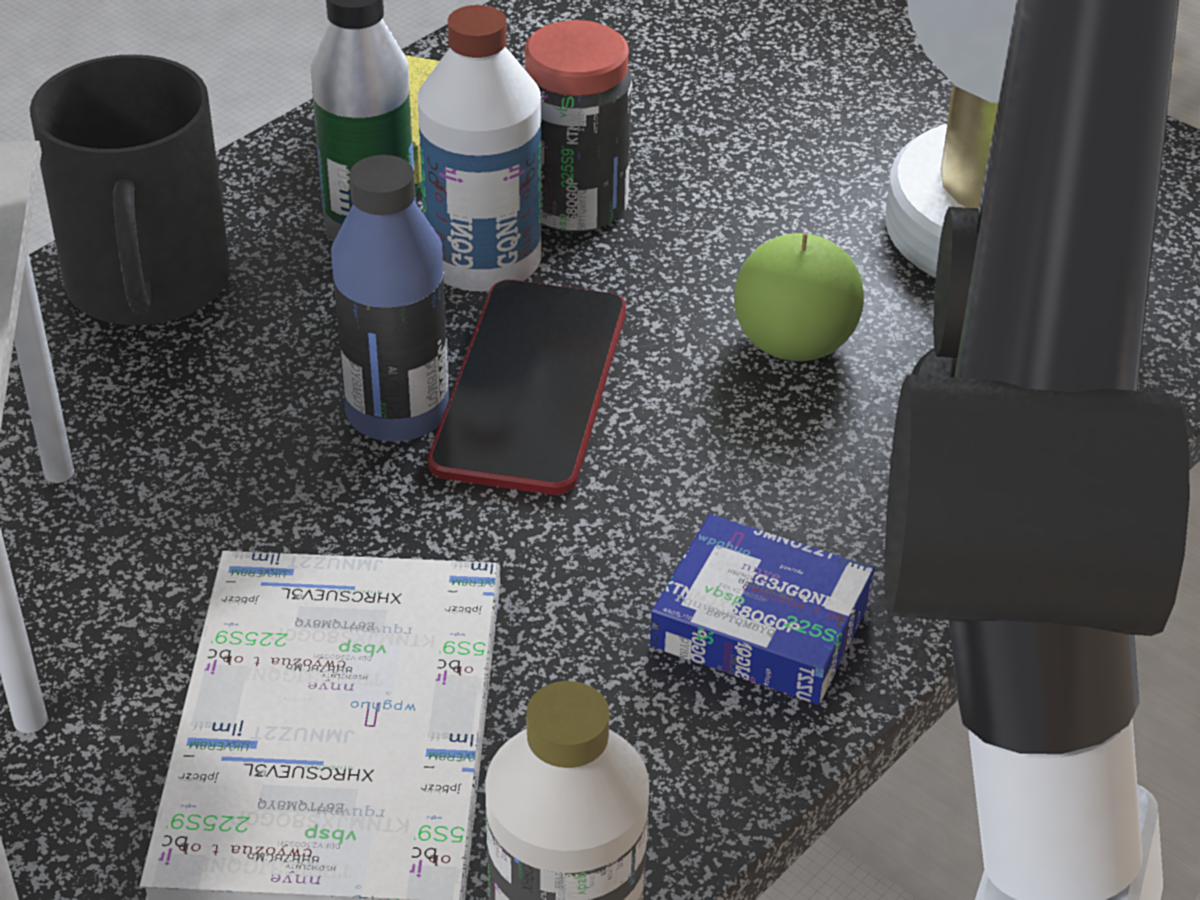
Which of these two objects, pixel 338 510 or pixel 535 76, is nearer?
pixel 338 510

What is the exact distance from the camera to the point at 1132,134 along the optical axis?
67.7 cm

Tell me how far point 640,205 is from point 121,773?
1.558 feet

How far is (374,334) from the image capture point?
1021 millimetres

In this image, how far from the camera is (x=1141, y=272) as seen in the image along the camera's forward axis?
0.656 meters

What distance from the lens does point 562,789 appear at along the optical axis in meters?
0.766

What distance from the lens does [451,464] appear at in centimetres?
104.4

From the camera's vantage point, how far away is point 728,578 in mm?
967

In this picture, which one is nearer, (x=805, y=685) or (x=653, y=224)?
(x=805, y=685)

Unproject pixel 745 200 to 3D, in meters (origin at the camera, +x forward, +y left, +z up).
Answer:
(1.223, -0.084, 0.144)

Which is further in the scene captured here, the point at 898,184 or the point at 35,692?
the point at 898,184

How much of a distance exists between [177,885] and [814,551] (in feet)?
1.066

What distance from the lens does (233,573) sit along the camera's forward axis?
97.8cm

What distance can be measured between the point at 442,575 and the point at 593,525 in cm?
8.6

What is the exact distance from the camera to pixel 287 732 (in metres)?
0.909

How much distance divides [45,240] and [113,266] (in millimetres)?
1575

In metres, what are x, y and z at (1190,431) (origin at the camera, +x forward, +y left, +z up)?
(1.082, -0.302, 0.009)
